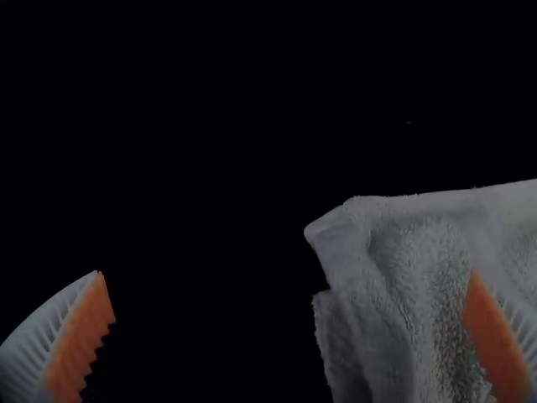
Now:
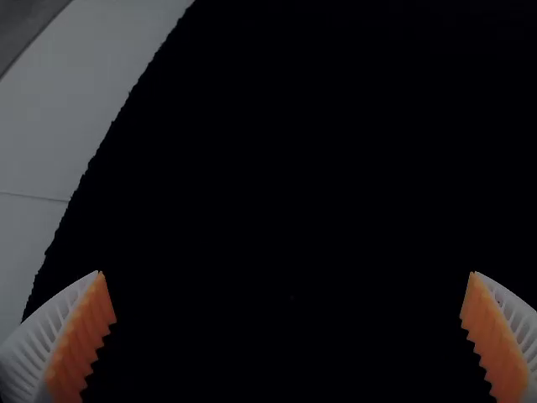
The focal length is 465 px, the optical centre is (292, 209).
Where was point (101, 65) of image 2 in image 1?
out of view
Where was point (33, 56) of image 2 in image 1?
out of view
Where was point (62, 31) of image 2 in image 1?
out of view
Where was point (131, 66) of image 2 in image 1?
out of view
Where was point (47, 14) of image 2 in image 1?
out of view
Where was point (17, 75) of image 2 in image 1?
out of view
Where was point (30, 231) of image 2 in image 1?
out of view
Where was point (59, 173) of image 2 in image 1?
out of view
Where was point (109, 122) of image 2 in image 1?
out of view
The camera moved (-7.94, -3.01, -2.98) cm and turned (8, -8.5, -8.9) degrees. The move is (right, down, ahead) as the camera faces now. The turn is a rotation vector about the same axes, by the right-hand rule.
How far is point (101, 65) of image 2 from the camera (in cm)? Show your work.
Match in image 1: out of view, so can't triangulate
Estimated depth ≈ 39.8 cm
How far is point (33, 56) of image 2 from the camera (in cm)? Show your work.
Match in image 1: out of view, so can't triangulate
Estimated depth ≈ 42.3 cm
